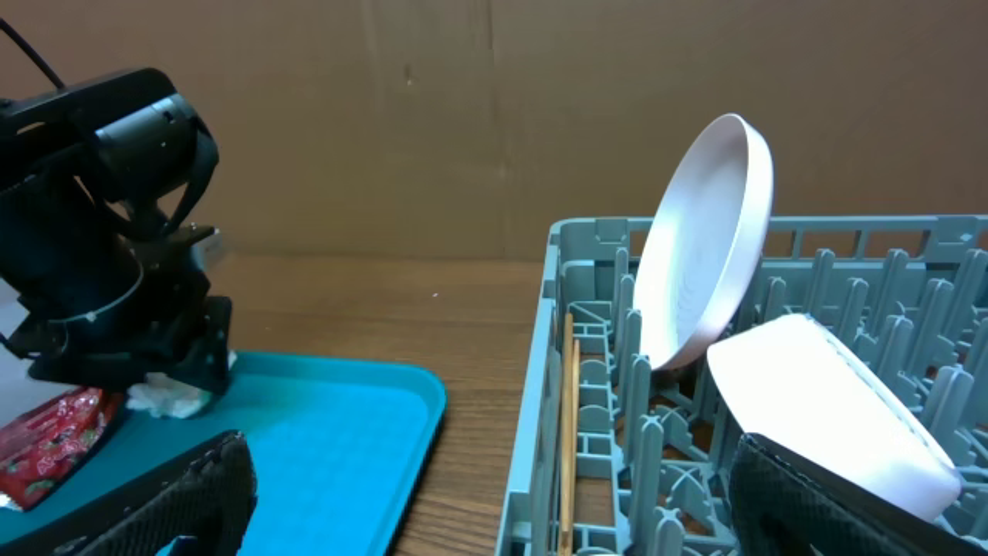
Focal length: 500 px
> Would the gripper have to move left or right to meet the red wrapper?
left
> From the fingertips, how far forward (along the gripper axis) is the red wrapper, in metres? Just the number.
0.198
